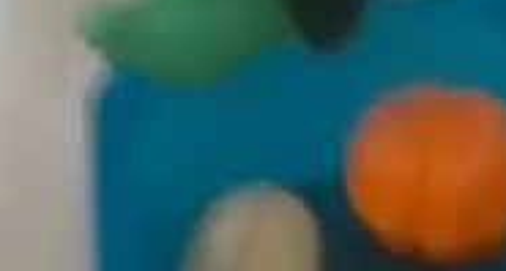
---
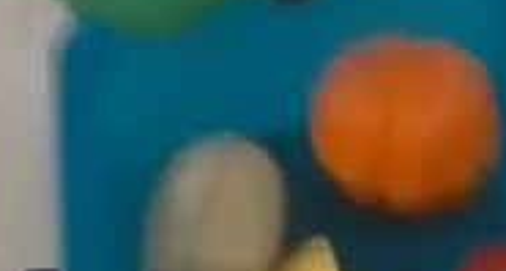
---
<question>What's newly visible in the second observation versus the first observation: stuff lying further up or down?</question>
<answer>down</answer>
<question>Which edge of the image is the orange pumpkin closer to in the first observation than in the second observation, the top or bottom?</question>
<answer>bottom</answer>
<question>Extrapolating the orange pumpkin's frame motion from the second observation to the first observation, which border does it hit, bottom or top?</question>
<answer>bottom</answer>
